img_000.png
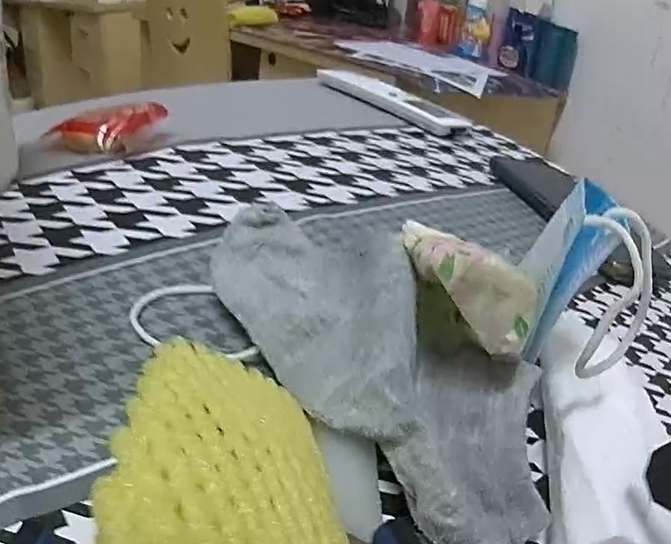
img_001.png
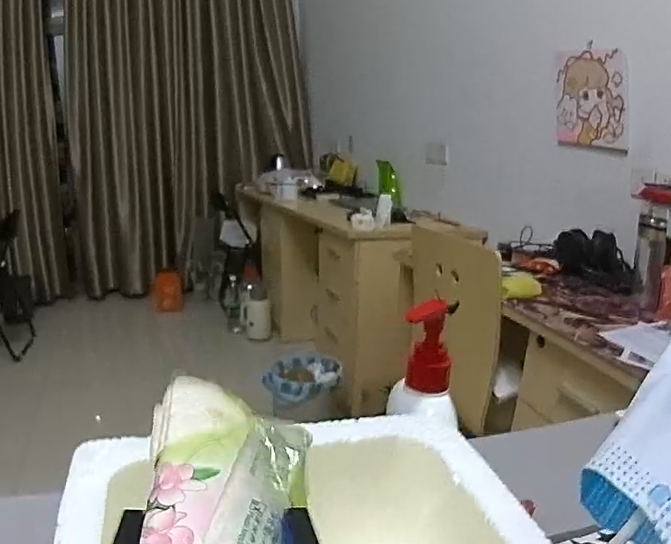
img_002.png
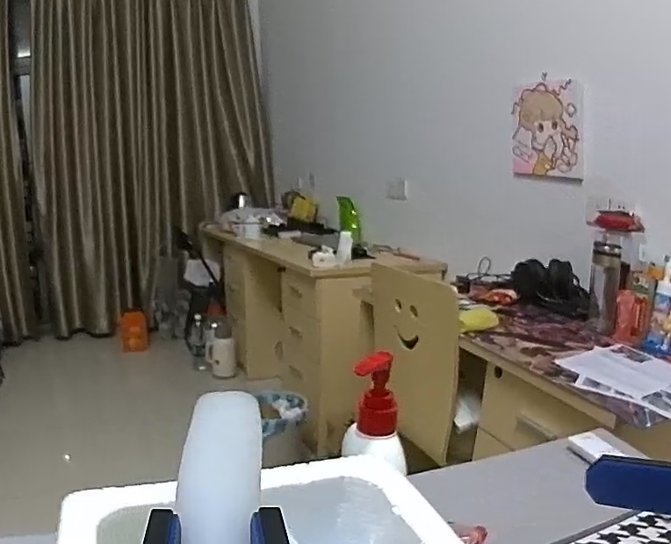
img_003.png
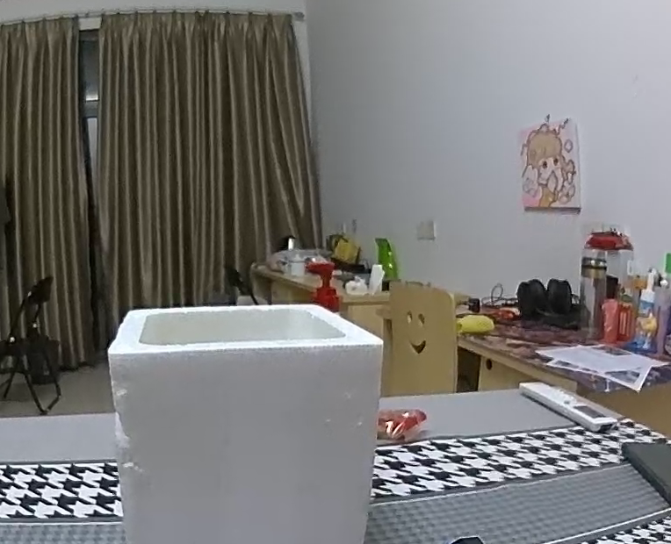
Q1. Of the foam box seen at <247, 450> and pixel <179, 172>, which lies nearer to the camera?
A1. The nearer one is the foam box seen at <247, 450>.

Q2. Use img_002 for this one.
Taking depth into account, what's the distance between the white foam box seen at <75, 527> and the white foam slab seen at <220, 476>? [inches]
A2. Around 5 inches, point to point.

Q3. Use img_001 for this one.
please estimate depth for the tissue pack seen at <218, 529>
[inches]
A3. Roughly 4 inches.

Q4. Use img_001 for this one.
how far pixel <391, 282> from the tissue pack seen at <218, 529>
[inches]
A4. Somewhere around 70 inches.

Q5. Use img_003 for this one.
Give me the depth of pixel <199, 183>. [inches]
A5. Estimated at 155 inches.

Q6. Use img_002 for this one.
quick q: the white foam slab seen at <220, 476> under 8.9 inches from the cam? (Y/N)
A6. Y.

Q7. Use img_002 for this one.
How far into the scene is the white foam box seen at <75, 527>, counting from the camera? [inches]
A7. It's roughly 8 inches from the lens.

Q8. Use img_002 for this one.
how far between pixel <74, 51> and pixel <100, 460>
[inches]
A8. Estimated: 109 inches.

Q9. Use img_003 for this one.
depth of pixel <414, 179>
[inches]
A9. About 108 inches.

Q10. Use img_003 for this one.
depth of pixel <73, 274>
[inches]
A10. I'd say 143 inches.

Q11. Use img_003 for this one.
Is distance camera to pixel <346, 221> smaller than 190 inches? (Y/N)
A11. Y.

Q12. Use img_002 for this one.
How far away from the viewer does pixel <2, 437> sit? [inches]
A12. 77 inches.

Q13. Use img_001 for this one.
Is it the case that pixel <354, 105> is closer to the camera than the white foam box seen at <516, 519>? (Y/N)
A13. N.

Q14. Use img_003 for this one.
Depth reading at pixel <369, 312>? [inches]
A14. 83 inches or so.

